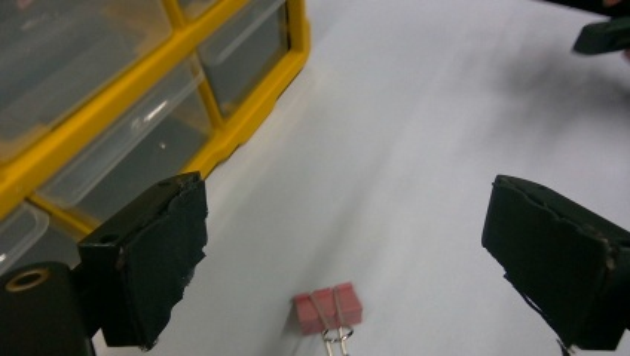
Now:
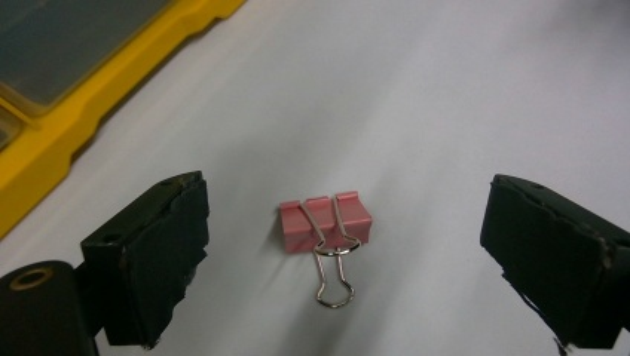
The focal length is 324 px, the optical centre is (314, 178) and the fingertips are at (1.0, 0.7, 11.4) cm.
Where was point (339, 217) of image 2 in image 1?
[338, 306]
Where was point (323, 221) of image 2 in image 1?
[327, 309]
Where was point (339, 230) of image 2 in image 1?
[338, 318]
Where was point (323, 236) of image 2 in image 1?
[327, 323]
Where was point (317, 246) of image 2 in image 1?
[323, 333]
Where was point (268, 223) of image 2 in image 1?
[285, 311]
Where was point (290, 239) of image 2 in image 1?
[303, 325]
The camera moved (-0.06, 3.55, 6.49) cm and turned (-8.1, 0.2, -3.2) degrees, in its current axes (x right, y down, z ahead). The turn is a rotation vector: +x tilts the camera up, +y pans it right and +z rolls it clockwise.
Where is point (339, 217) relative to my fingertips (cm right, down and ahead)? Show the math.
Same point in image 1: (338, 306)
Lens distortion: small
Corrected for the turn = (338, 306) rotated by (8.1, -0.2, 3.2) degrees = (330, 257)
Shift in y = 257 − 217 = 40 px
Pixels from centre = 257 − 178 = 79 px
Depth = (focal length × move down − pixels from centre × move ahead) ÷ shift = (324 × 3.55 − 79 × 6.49) ÷ 40 = (1150.2 − 512.71) ÷ 40 = 637.49 ÷ 40 = 15.9 cm
Right of the camera = (x − centre x) × depth ÷ focal length = (339 − 314) × 15.9 ÷ 324 = 1.2 cm
Down from the camera = (y − centre y) × depth ÷ focal length = (217 − 178) × 15.9 ÷ 324 = 1.9 cm
From the fingertips = (right, down, depth) − fingertips = (1.2, 1.9, 15.9) − (1.0, 0.7, 11.4) = (0.2, 1.2, 4.5) cm
Between the fingers? no
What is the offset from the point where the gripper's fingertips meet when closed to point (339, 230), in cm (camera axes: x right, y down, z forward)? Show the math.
Same point in image 1: (338, 318)
Lens distortion: small
Corrected for the turn = (338, 318) rotated by (8.1, -0.2, 3.2) degrees = (329, 267)
Shift in y = 267 − 230 = 37 px
Pixels from centre = 267 − 178 = 89 px
Depth = (focal length × move down − pixels from centre × move ahead) ÷ shift = (324 × 3.55 − 89 × 6.49) ÷ 37 = (1150.2 − 577.61) ÷ 37 = 572.59 ÷ 37 = 15.5 cm
Right of the camera = (x − centre x) × depth ÷ focal length = (339 − 314) × 15.5 ÷ 324 = 1.2 cm
Down from the camera = (y − centre y) × depth ÷ focal length = (230 − 178) × 15.5 ÷ 324 = 2.5 cm
From the fingertips = (right, down, depth) − fingertips = (1.2, 2.5, 15.5) − (1.0, 0.7, 11.4) = (0.2, 1.8, 4.1) cm
Between the fingers? no
